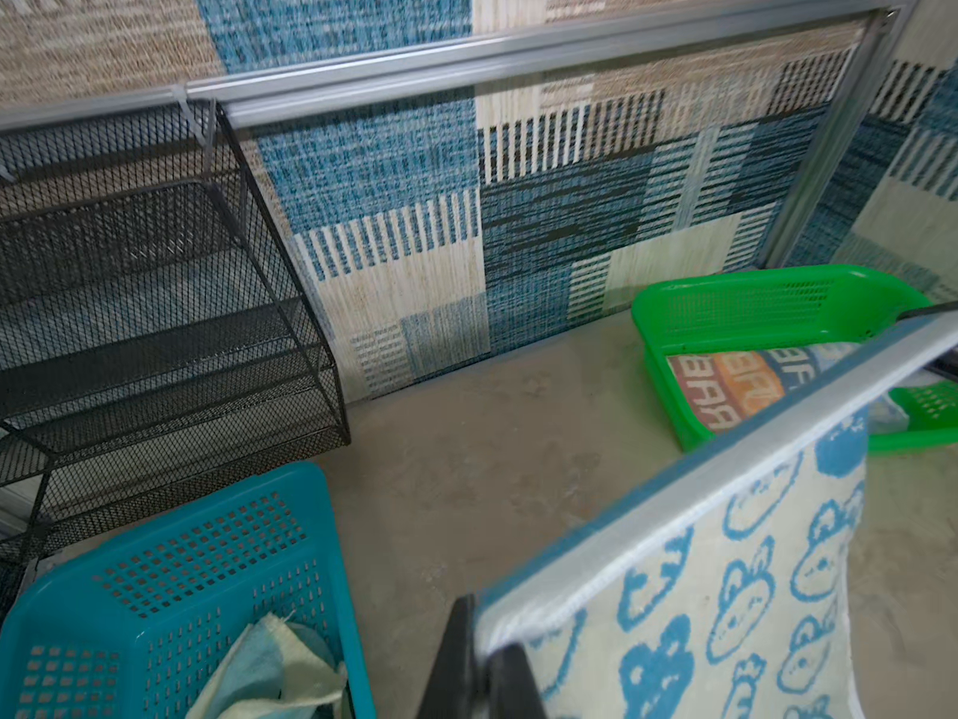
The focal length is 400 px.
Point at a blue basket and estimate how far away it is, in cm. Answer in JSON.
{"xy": [123, 627], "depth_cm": 39.6}
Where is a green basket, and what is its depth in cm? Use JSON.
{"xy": [830, 303], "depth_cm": 59.8}
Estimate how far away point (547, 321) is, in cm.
66.3
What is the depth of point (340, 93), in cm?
33.7
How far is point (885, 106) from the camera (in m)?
0.553
